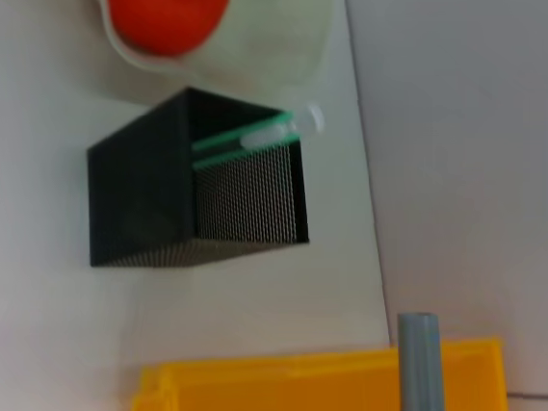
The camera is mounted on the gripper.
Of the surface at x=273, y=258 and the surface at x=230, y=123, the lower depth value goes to the surface at x=230, y=123.
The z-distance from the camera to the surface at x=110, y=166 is 323 millimetres.
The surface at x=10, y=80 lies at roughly 330 millimetres from the camera.
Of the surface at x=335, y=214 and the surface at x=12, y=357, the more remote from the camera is the surface at x=335, y=214.
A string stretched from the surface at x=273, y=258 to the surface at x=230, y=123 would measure 142 millimetres.
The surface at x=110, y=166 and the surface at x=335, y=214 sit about 214 millimetres from each other.
